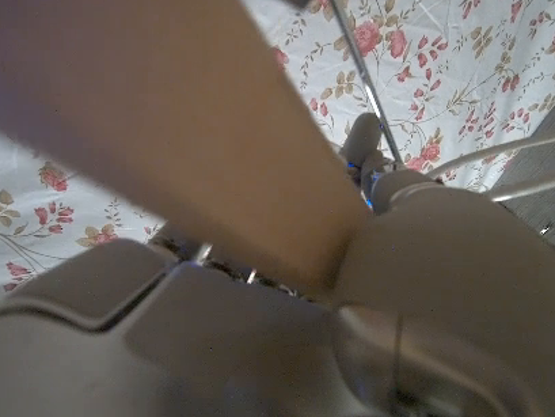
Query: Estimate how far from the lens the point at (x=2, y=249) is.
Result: 51.1 cm.
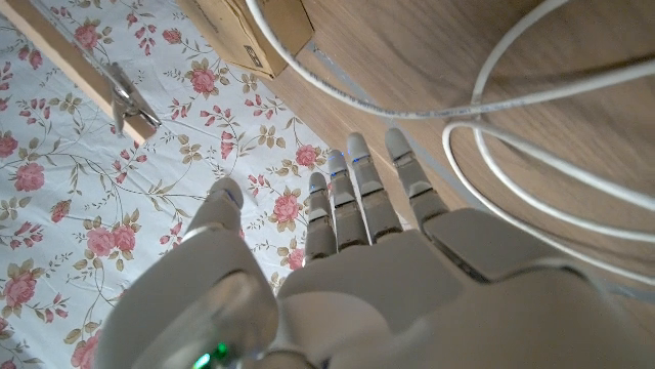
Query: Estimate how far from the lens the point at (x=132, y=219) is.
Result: 48.4 cm.
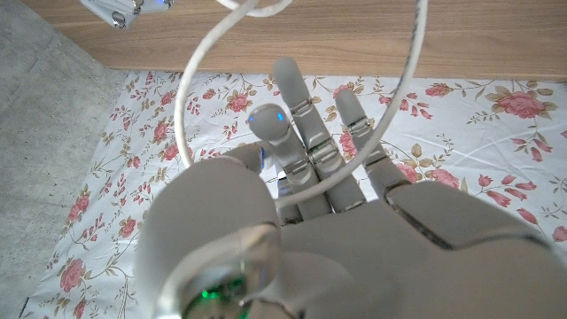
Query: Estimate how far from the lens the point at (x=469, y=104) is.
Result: 37.9 cm.
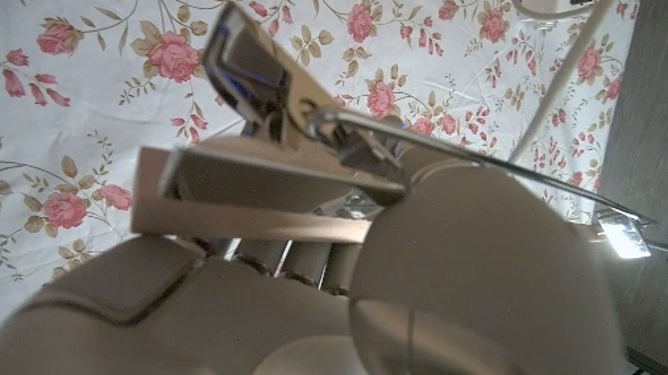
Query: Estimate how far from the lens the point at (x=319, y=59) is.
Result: 47.5 cm.
